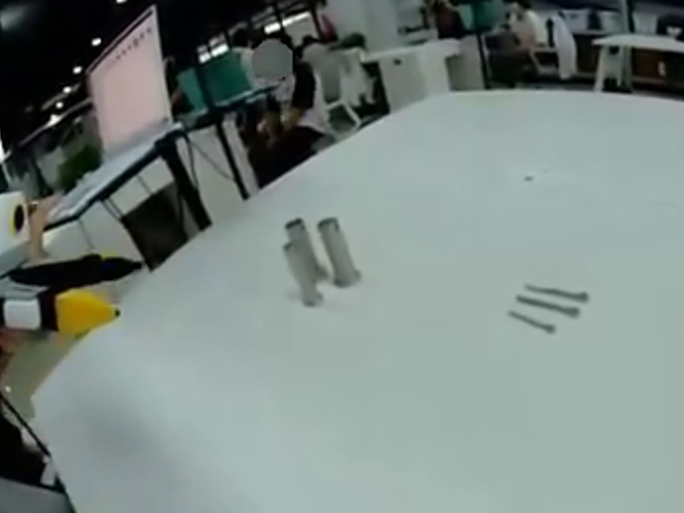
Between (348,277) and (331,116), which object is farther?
(331,116)

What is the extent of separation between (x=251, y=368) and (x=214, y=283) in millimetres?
194

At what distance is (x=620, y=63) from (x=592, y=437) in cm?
495.4

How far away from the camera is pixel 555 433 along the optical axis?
20.2 cm

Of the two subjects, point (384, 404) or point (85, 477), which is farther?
point (85, 477)

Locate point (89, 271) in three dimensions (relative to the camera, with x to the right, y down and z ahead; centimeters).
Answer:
(-23.9, 0.2, 35.5)

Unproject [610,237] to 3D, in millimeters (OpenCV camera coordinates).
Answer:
(246, -28, 343)

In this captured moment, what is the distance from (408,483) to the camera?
8.25 inches

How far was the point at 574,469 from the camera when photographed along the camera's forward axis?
0.179 meters

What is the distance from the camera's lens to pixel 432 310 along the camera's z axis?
0.334 metres

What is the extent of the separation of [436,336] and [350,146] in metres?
0.629

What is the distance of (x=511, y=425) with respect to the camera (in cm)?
21.9

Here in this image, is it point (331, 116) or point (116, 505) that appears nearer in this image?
point (116, 505)

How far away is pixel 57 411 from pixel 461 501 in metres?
0.469

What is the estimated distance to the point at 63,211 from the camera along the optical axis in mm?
596

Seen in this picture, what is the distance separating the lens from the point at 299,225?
1.311ft

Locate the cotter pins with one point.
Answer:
[545, 305]

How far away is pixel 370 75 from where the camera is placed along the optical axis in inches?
138.73
